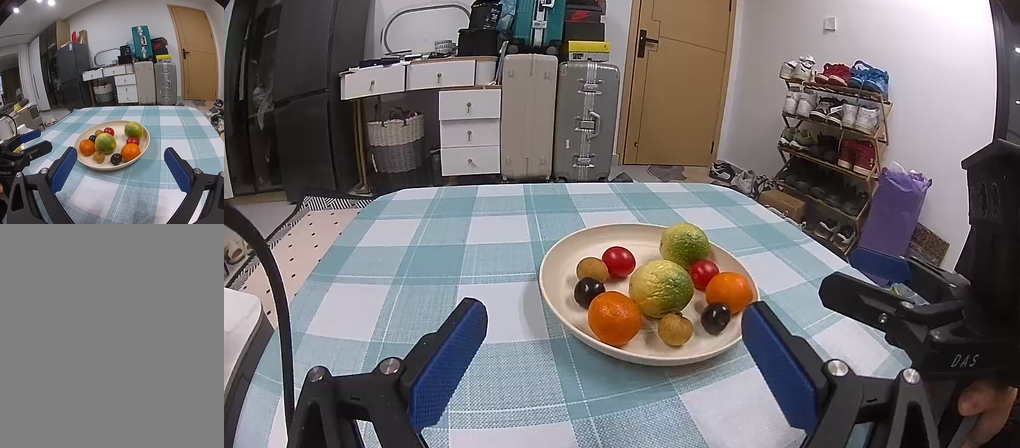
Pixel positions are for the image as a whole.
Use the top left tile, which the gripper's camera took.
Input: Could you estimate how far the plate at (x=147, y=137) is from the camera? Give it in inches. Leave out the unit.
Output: 9.9
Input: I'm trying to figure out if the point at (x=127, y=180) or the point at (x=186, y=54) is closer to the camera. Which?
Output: point at (x=127, y=180)
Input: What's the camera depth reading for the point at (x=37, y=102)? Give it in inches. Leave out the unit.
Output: 112.6
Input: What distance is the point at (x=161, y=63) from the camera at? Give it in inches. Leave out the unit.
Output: 52.8
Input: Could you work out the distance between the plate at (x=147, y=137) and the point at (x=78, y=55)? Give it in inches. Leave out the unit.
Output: 85.1
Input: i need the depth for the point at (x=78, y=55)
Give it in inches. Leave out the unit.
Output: 73.2
